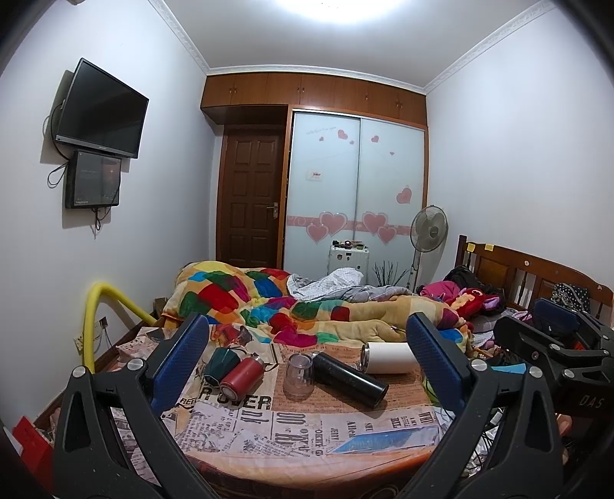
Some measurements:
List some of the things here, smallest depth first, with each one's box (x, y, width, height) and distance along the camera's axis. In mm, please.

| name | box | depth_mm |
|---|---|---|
| red bottle | [220, 353, 45, 48] | 419 |
| black tumbler | [313, 352, 76, 56] | 432 |
| clear glass cup | [283, 353, 31, 48] | 458 |
| dark green cup | [203, 347, 37, 41] | 479 |
| colorful patchwork blanket | [163, 261, 308, 90] | 1150 |
| electric fan | [407, 205, 41, 87] | 1888 |
| brown wooden door | [201, 74, 34, 33] | 2087 |
| brown wooden door | [231, 73, 36, 32] | 2101 |
| brown wooden door | [263, 73, 38, 31] | 2114 |
| brown wooden door | [300, 74, 37, 33] | 2128 |
| white suitcase | [327, 245, 42, 39] | 2139 |
| brown wooden door | [333, 77, 35, 35] | 2143 |
| brown wooden door | [368, 83, 31, 35] | 2161 |
| brown wooden door | [398, 89, 29, 37] | 2182 |
| brown wooden door | [217, 131, 67, 137] | 2920 |

